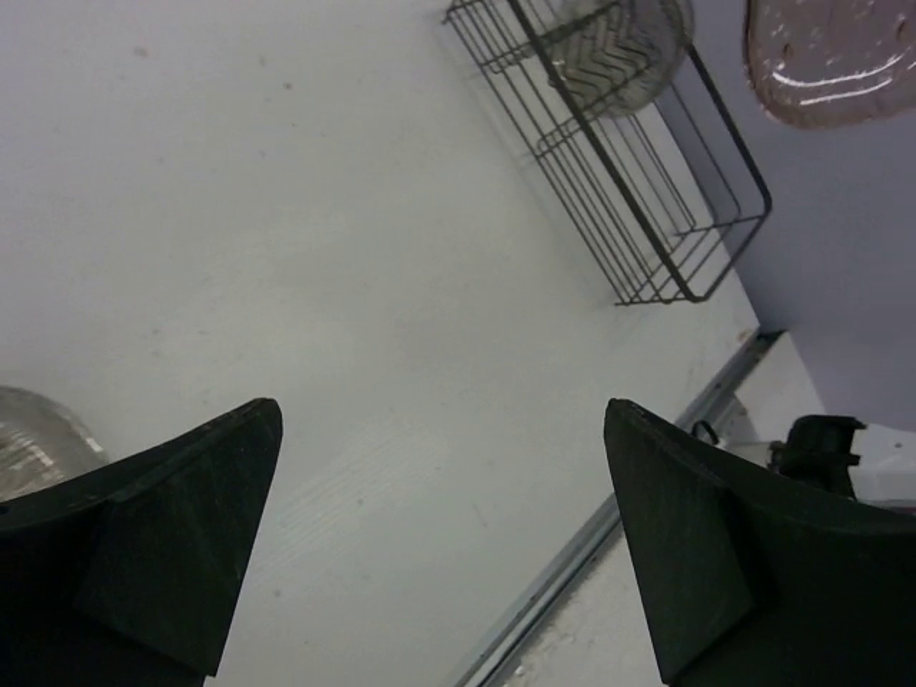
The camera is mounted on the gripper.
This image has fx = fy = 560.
Prompt: gap between jaw tips and the table plate seen at 29,437?
Response: about 30.5 cm

